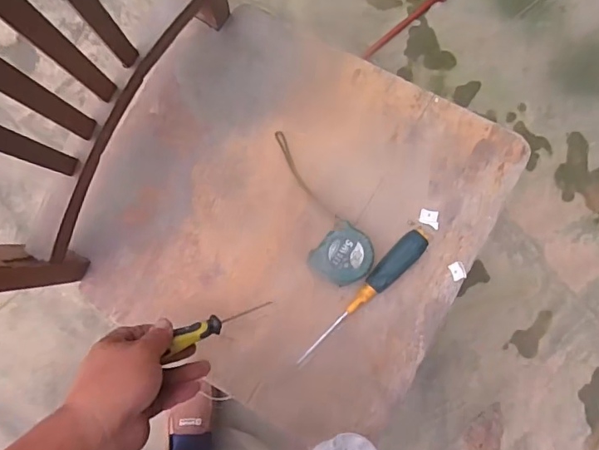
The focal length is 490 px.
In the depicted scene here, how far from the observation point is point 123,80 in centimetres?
49.5

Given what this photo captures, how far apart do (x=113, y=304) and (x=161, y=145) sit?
189 millimetres

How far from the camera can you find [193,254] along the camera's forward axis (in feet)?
1.920

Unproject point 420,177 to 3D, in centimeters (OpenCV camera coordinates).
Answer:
(15.1, -5.8, 60.2)

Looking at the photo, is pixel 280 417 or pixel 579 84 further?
pixel 579 84

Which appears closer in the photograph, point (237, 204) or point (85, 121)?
point (85, 121)

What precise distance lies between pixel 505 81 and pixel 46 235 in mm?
984

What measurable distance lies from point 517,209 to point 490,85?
28.9cm

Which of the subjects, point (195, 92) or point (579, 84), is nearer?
point (195, 92)

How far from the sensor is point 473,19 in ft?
3.576

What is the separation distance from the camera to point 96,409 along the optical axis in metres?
0.361

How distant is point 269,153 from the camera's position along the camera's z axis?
0.592m

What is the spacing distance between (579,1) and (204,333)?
112.8 cm

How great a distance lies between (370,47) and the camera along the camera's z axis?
1.064 m

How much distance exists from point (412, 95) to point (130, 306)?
0.417m

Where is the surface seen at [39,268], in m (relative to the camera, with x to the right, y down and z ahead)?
(-0.238, 0.041, 0.477)

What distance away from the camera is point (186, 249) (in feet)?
1.918

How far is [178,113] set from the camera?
1.925 feet

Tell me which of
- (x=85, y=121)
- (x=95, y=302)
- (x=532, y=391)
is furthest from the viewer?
(x=532, y=391)

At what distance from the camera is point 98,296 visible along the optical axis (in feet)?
1.889

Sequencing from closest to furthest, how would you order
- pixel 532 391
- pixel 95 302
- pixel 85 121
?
pixel 85 121, pixel 95 302, pixel 532 391

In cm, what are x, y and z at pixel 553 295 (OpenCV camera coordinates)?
(58.6, 16.3, 107.8)

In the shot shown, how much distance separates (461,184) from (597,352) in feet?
2.515
